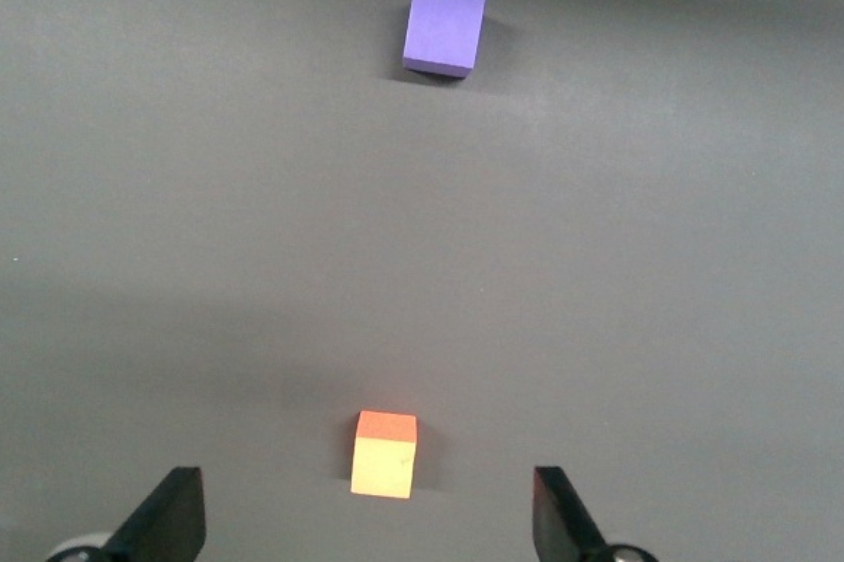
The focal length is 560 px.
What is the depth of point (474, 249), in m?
0.569
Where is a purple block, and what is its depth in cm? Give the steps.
Pixel: (443, 25)
Endpoints: (409, 25), (478, 36)
Size in the image = √((478 − 409)² + (36 − 25)²) = 70 px
Actual size ≈ 5.9 cm
Depth = focal length × actual size / size in the image = 560 × 5.9 / 70 = 47.2 cm
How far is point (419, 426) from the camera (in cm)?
61.2
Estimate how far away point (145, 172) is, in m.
0.561
